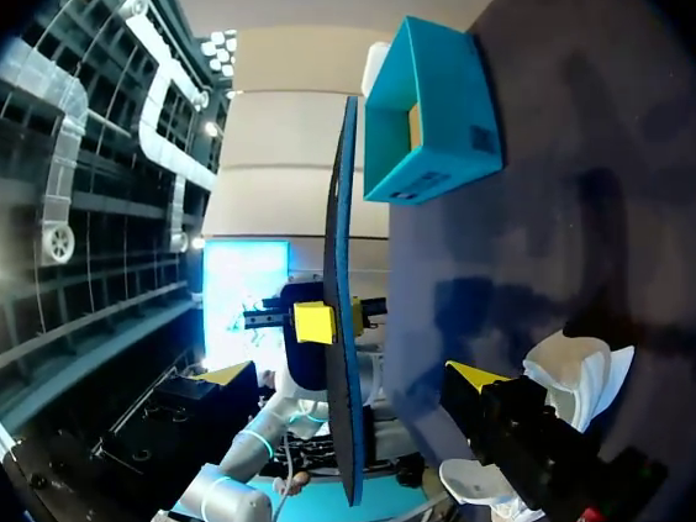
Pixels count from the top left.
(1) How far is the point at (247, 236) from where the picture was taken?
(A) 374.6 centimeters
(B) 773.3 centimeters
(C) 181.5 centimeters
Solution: (C)
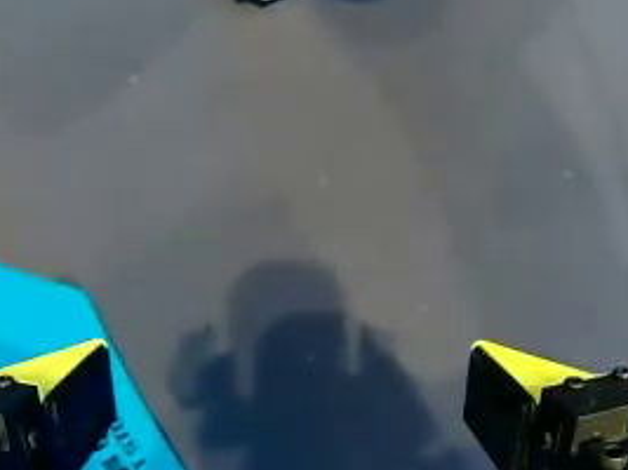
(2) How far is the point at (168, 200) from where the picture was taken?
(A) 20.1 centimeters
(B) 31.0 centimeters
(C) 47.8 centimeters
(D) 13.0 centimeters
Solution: (B)
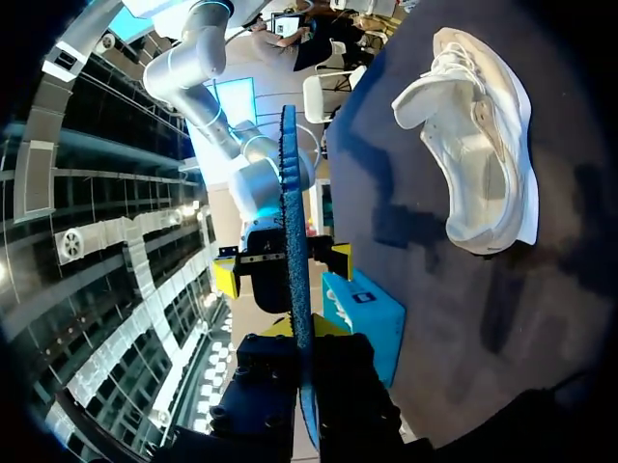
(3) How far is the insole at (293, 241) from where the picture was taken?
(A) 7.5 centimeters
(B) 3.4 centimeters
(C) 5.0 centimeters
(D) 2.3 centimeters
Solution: (A)
